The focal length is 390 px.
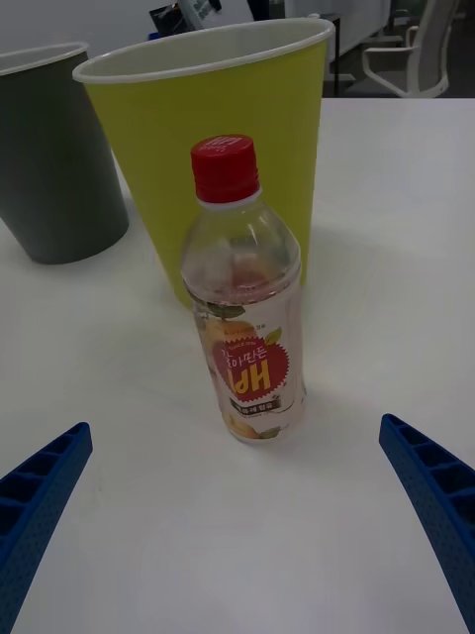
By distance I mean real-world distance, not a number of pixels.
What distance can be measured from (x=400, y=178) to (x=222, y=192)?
1.551 feet

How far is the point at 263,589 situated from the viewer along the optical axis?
0.22 metres

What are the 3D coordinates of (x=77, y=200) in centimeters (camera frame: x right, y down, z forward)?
(-19.4, -14.9, 48.3)

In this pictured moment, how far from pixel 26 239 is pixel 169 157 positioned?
32.4cm

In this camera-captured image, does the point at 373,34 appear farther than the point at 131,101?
Yes

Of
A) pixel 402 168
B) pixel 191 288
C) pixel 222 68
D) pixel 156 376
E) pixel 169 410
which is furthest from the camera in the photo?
pixel 402 168

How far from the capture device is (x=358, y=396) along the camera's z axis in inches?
12.17

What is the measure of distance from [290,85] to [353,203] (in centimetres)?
29.4

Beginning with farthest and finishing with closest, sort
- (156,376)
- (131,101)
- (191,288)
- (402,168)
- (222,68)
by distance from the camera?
(402,168)
(156,376)
(131,101)
(222,68)
(191,288)

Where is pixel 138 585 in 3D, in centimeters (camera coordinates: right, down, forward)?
(-5.7, 15.9, 23.0)

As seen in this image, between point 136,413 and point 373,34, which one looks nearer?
point 136,413

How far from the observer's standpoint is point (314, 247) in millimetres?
467

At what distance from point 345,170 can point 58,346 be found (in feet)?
1.59

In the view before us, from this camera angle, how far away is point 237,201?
18.1cm

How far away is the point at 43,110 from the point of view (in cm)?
40.6

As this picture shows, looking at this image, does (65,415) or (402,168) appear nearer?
(65,415)

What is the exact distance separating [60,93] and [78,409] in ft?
1.09

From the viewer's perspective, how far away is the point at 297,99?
0.27m

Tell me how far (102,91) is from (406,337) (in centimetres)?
30.8

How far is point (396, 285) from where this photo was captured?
39.3 cm

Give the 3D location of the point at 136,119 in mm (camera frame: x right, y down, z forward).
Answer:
(-67, -139, 268)

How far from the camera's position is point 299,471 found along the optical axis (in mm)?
273

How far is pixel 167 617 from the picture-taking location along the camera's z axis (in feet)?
0.71
